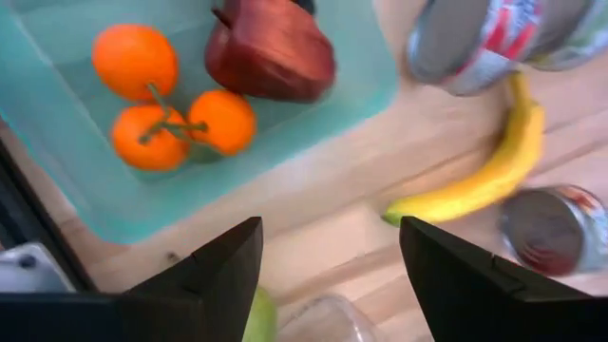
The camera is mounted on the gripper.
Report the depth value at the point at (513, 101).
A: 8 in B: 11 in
B
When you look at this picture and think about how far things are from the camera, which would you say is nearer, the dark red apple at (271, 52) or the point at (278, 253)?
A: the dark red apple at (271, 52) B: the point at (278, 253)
A
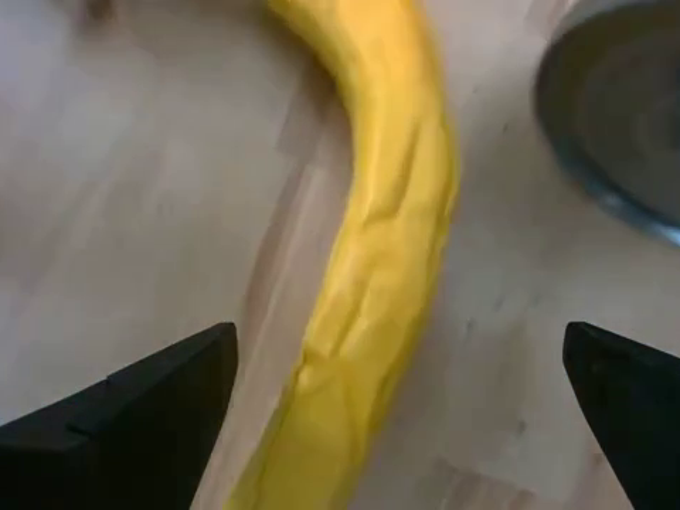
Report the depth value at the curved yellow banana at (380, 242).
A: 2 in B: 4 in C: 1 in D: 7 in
B
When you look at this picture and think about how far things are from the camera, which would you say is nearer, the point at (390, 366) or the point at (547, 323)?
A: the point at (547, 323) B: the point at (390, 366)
B
